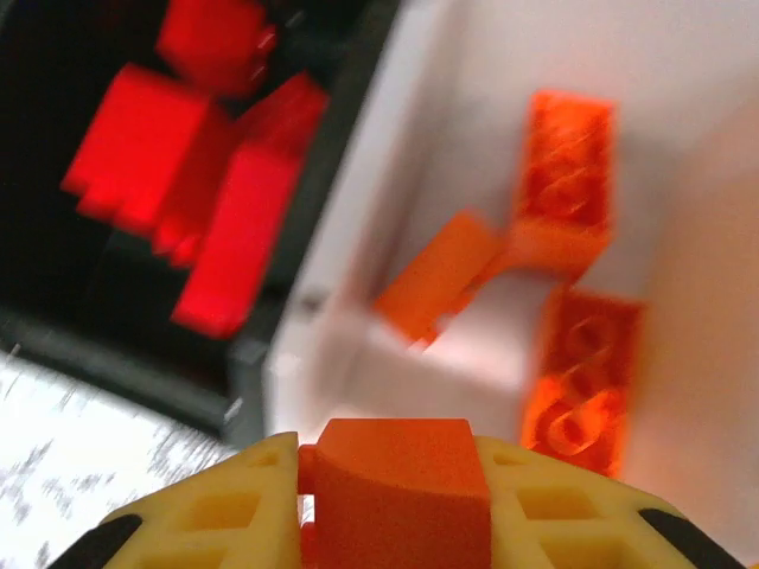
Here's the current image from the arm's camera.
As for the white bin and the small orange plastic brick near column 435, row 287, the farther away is the small orange plastic brick.
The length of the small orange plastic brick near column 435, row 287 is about 4.6 cm.
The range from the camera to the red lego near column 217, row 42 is 18.6 cm.
